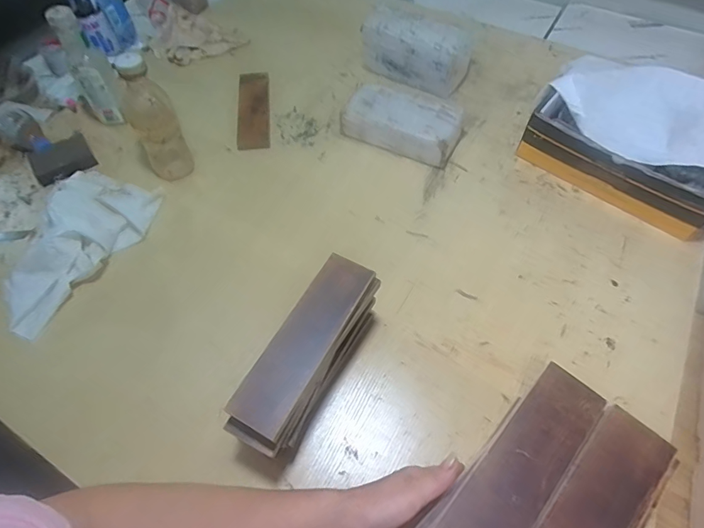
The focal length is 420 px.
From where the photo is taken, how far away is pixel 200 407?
71.2 cm

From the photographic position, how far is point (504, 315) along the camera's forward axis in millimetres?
604

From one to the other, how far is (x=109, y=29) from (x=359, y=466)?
3.128 ft

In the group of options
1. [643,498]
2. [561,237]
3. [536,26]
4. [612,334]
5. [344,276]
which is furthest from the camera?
[536,26]

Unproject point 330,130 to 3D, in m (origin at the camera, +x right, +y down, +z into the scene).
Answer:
(-0.041, -0.259, 0.811)

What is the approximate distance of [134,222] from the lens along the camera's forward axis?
0.683 m

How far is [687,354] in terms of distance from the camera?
1.870 ft

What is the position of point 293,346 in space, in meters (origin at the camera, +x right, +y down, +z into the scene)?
(-0.064, 0.090, 0.458)

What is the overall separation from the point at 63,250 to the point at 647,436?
76.0 cm

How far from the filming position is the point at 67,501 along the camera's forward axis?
1.056ft

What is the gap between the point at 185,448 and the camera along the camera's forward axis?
710mm

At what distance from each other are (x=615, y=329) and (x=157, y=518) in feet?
1.970

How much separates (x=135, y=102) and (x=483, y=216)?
57.2cm

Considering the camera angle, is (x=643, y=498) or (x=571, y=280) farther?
(x=571, y=280)

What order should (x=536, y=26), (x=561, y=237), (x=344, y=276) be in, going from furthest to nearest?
(x=536, y=26) → (x=561, y=237) → (x=344, y=276)

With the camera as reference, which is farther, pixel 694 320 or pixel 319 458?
pixel 694 320

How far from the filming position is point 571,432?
1.277ft

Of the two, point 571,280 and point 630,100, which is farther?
point 630,100

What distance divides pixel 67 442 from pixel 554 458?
67.4 cm

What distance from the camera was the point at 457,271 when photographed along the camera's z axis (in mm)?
643

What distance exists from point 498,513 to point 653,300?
1.443ft

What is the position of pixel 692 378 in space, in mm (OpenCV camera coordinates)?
(451, 151, 555)

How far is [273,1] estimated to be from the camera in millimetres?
1064
